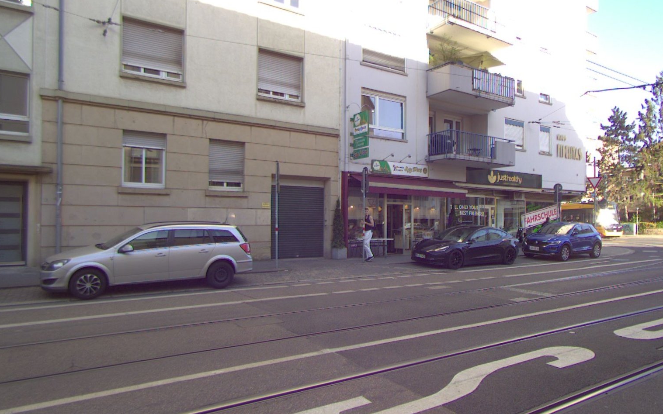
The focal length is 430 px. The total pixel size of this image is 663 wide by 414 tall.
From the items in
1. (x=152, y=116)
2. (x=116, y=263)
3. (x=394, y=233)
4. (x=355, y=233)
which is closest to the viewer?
(x=116, y=263)

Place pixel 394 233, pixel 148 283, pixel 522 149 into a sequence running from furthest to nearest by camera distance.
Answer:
pixel 522 149 → pixel 394 233 → pixel 148 283

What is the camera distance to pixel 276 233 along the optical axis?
15.8 metres

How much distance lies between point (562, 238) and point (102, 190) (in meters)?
17.0

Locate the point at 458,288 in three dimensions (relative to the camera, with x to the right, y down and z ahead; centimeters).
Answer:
(270, 167, 895)

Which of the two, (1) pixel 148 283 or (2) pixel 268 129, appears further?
(2) pixel 268 129

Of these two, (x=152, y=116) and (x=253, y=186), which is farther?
(x=253, y=186)

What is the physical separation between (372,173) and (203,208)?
273 inches

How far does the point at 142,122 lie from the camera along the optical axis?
1327cm

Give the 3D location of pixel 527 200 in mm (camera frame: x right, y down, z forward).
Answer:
(11726, -375, 25088)

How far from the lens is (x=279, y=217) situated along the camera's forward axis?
51.9ft

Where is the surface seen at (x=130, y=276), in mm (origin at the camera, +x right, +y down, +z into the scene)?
(-4305, 1427, 9494)

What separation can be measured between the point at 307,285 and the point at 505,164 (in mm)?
15523

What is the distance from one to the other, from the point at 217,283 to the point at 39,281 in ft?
11.3

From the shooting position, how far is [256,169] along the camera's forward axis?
1503cm

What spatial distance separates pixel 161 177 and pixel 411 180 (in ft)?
31.9

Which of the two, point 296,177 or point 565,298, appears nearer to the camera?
point 565,298

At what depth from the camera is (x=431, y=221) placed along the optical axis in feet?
66.9

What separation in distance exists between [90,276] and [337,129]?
1012 cm

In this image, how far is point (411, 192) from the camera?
1933cm

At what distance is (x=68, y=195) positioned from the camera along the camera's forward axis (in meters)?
12.3

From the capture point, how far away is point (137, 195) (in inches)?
519

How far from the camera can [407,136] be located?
18.5 meters
